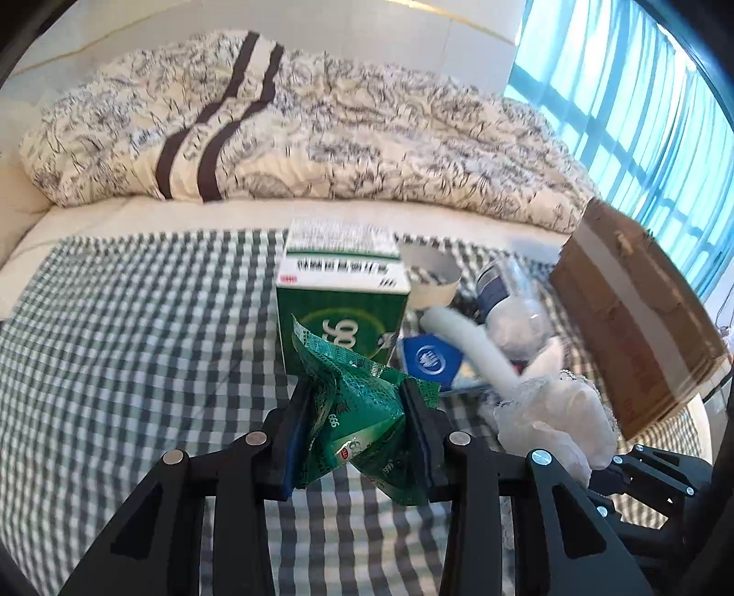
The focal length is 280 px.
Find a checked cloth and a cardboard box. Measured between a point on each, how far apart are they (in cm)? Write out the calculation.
Checked cloth: at (138, 348), depth ≈ 19.4 cm
Cardboard box: at (342, 278), depth ≈ 15.6 cm
Offset in the image plane ≈ 19.1 cm
Depth offset = 19.4 − 15.6 = 3.8 cm
Distance = √(offset in the image plane² + depth offset²) = √(19.1² + 3.8²) = 19.5 cm
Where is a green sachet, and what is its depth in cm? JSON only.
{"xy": [358, 425], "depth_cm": 9.0}
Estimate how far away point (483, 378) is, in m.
0.189
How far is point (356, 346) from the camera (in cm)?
18.6
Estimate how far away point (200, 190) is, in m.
0.372
